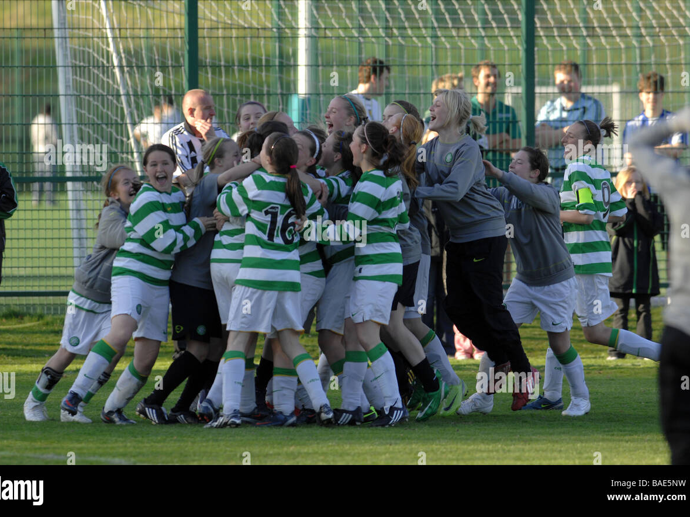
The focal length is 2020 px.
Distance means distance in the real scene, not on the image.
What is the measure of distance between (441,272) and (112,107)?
3.53m

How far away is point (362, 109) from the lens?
13.2 metres

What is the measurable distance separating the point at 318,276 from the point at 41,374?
1.76m

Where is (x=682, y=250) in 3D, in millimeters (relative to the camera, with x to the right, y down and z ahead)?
(1143, -28, 6842)

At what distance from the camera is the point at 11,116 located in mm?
19484

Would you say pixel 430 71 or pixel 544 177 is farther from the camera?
pixel 430 71

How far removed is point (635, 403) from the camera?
1377 centimetres

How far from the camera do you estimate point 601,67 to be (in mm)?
20529

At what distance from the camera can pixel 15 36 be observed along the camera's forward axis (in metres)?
18.9

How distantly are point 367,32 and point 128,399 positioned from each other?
8.83m

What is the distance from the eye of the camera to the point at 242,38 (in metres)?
19.1

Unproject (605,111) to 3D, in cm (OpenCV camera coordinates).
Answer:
(258, -145, 1998)

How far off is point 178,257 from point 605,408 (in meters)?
3.26

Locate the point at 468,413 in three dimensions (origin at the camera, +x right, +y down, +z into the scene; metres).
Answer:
(0.79, 1.00, 13.04)

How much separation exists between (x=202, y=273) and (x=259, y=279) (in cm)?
89

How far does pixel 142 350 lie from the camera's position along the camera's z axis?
11580 millimetres

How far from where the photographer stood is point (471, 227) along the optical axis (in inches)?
500

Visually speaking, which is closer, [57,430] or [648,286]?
[57,430]

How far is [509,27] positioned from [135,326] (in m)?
9.49

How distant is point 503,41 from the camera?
20242mm

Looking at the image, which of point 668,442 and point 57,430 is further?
point 57,430
